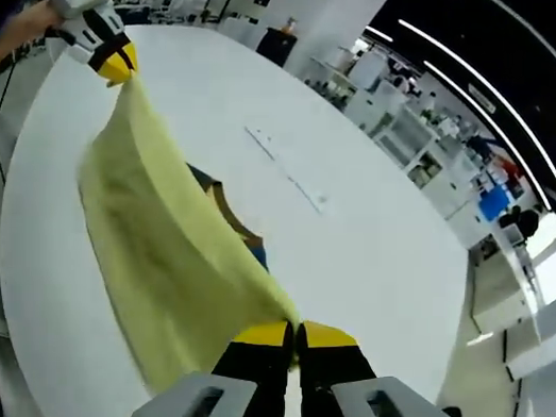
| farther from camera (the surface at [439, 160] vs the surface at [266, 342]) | The surface at [439, 160]. |
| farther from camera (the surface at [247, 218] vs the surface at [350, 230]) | The surface at [350, 230]. |
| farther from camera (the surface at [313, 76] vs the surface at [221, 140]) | The surface at [313, 76]. |
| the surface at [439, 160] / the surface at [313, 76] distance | 190.6 cm. |
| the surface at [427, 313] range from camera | 37.6 cm. |
